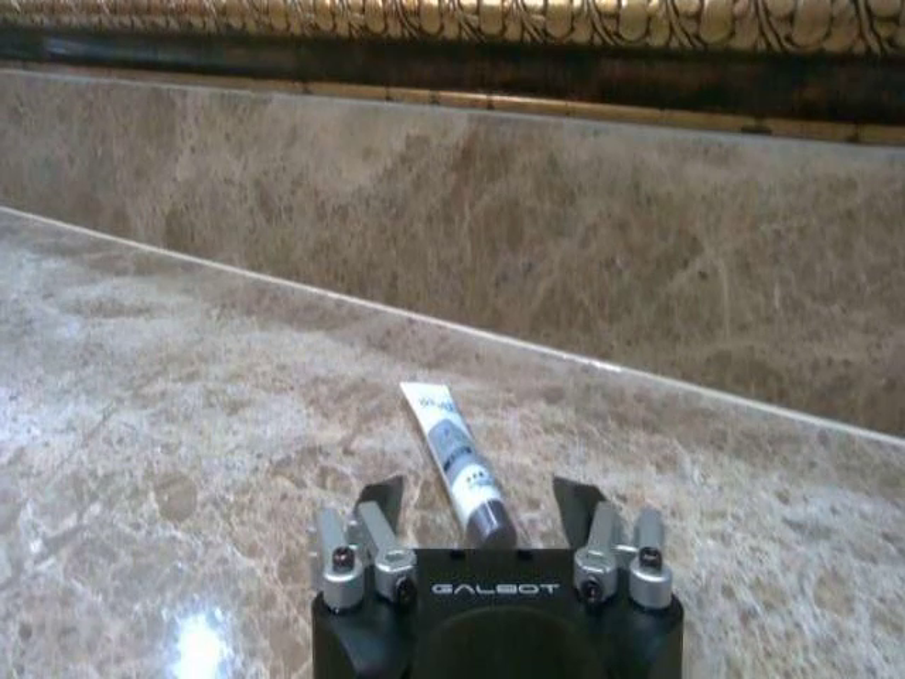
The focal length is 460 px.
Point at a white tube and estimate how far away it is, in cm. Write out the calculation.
Location: (448, 439)
Edges: (441, 471), (481, 454)
Span in pixels = sqrt((481 - 441)**2 + (471 - 454)**2) = 43 px
Physical span ~ 2.2 cm
Depth = focal length * physical span / span in pixels = 460 * 2.2 / 43 = 23.5 cm
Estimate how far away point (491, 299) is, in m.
0.34
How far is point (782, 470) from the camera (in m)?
0.25
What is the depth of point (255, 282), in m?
0.42
